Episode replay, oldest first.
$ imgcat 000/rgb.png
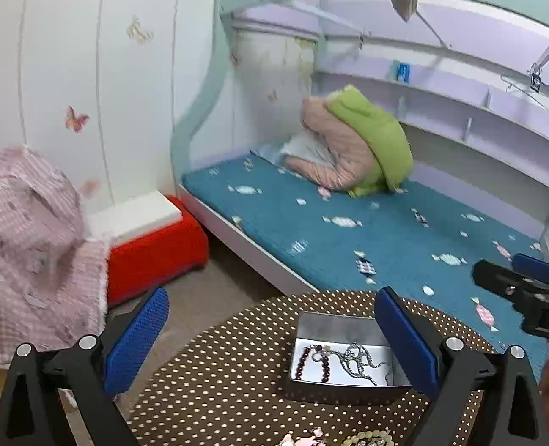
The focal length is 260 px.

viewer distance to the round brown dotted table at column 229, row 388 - 0.27 metres.
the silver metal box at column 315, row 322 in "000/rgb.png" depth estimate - 0.30 metres.
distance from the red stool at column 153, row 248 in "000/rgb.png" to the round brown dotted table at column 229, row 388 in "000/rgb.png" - 0.96 metres.
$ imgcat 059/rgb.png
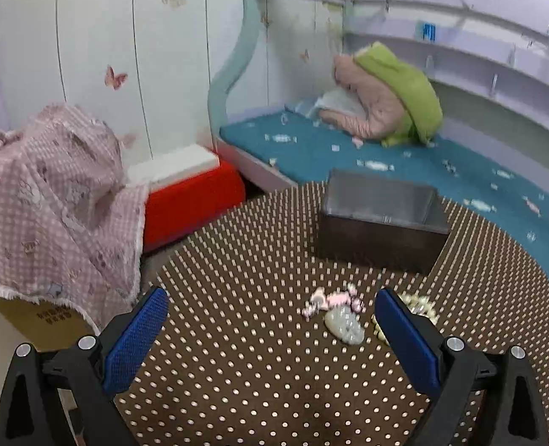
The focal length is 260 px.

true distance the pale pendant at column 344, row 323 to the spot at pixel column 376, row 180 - 0.18 metres.
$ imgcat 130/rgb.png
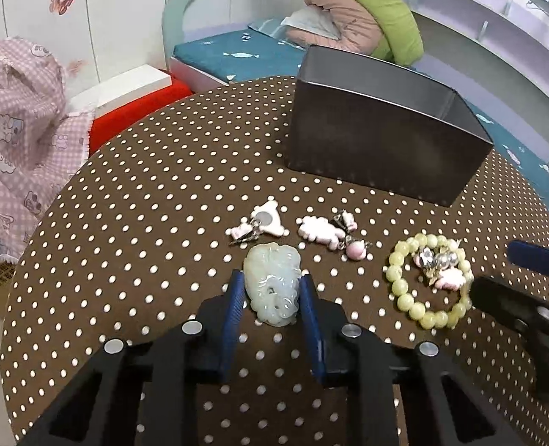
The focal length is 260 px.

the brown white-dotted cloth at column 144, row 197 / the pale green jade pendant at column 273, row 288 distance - 0.11 metres.
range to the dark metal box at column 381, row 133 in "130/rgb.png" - 0.14 metres.
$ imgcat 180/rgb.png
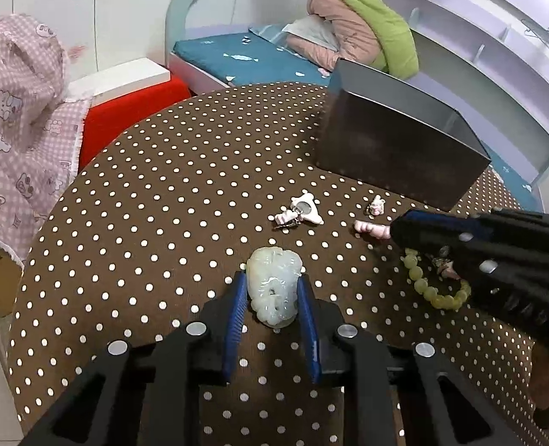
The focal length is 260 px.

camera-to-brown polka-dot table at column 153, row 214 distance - 0.15 metres.
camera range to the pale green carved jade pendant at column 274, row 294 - 0.12 metres.
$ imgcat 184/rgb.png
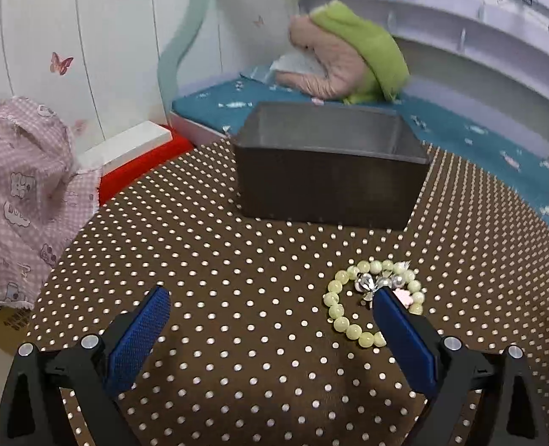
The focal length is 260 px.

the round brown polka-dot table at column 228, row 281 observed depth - 0.18 metres.
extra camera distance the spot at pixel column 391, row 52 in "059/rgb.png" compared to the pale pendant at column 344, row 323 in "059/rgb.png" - 0.92 metres.
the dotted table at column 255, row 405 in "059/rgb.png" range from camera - 0.17 metres.
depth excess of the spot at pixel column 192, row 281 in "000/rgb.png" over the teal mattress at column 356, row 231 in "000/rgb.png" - 0.27 metres.
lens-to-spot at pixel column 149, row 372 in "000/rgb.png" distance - 0.86 metres.
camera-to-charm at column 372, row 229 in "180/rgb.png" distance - 0.16 metres.
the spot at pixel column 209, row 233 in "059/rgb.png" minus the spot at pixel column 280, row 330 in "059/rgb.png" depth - 0.11 metres.
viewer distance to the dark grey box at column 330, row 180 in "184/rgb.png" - 0.18 metres.
